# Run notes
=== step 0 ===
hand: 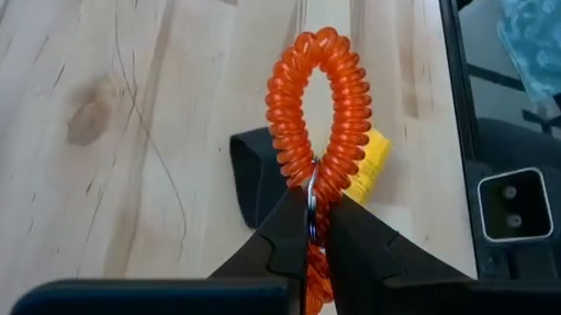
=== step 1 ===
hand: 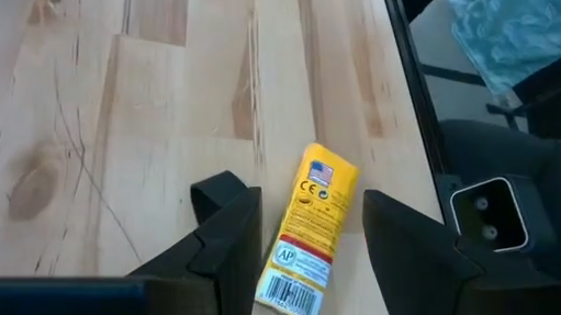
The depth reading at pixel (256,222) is 9 centimetres.
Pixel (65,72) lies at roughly 19 centimetres from the camera.
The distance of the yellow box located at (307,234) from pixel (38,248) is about 13 centimetres.
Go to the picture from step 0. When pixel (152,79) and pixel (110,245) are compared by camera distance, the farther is pixel (152,79).
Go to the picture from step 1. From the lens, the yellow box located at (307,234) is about 19 centimetres away.
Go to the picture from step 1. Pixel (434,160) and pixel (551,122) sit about 190 centimetres from each other.
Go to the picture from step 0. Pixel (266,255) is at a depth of 7 centimetres.
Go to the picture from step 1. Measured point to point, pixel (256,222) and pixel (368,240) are 3 centimetres apart.
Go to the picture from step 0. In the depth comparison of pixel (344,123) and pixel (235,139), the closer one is pixel (344,123).
